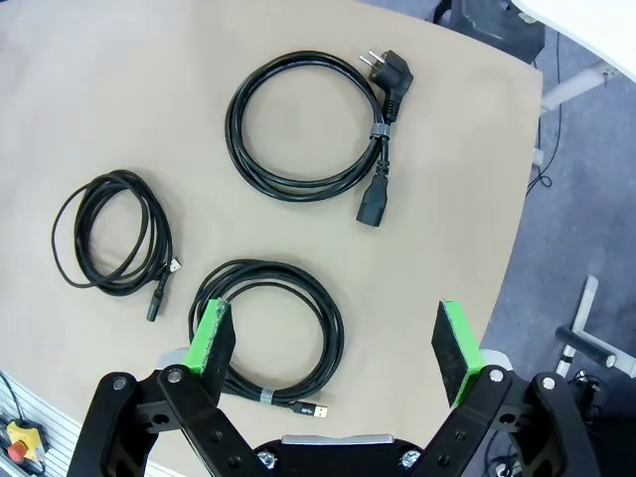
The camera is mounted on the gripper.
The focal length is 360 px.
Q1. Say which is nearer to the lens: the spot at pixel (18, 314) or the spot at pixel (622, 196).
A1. spot at pixel (18, 314)

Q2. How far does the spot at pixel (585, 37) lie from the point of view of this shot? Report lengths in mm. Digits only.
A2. 312

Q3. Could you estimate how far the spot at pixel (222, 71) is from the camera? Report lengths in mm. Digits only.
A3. 335

